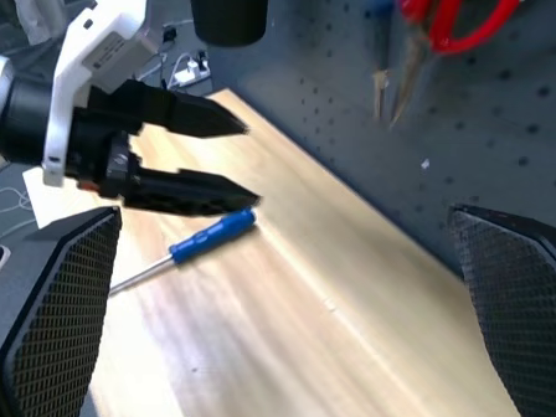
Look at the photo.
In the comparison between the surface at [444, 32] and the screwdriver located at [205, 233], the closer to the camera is the surface at [444, 32].
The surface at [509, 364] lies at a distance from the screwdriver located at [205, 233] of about 0.377 m.
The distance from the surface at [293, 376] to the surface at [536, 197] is 0.198 m.
